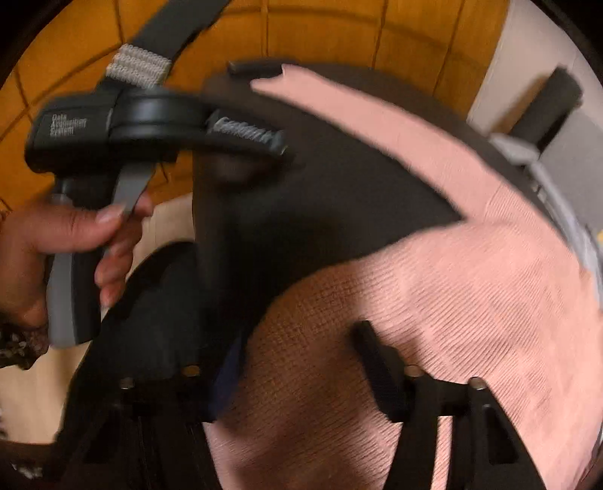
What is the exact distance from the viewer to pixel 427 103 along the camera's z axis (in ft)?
1.25

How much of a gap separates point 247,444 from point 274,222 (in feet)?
0.45

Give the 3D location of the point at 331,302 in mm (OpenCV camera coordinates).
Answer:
(18, 21, 127)

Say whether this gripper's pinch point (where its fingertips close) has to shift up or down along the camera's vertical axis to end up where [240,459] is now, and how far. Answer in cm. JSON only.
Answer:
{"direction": "down", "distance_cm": 5.9}

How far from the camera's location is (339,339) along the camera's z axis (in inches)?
4.46

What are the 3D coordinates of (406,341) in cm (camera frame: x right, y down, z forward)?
(6.0, 4.3, 11.6)

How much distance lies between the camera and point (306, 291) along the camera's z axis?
0.13 m

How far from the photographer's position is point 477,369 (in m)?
0.10

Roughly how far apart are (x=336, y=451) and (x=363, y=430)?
0.053 ft

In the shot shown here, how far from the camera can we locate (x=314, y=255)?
0.15m

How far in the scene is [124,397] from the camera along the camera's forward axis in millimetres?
53

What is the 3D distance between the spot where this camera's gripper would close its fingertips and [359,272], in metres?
0.05

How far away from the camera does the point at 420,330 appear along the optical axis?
0.12m

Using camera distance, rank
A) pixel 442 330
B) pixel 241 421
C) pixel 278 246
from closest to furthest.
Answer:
pixel 241 421, pixel 442 330, pixel 278 246

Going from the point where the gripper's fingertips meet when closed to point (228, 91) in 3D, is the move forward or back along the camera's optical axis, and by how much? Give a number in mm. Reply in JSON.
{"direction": "forward", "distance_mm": 170}

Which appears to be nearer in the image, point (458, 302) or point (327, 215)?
point (458, 302)

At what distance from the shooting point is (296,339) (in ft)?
0.37

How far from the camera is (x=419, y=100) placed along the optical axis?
1.246 ft

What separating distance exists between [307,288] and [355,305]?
29 millimetres

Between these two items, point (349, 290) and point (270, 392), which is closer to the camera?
point (270, 392)

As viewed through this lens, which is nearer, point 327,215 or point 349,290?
point 349,290

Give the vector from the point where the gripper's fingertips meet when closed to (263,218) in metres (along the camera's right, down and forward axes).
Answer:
(-0.026, -0.069, 0.032)

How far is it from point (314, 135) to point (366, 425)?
0.25 meters

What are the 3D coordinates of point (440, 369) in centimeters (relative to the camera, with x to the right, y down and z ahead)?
(7.9, 5.8, 10.3)

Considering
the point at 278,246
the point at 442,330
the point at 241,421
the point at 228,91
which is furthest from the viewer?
the point at 228,91

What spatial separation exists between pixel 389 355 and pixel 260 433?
0.07m

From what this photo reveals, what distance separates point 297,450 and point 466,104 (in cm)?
147.9
